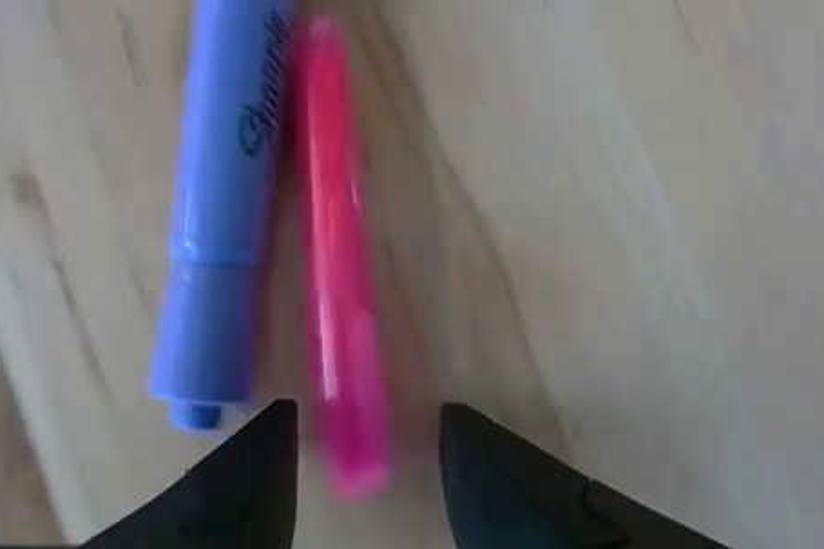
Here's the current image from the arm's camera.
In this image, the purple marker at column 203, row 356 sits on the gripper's left.
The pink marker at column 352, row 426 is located 0.8 cm from the end effector's fingertips.
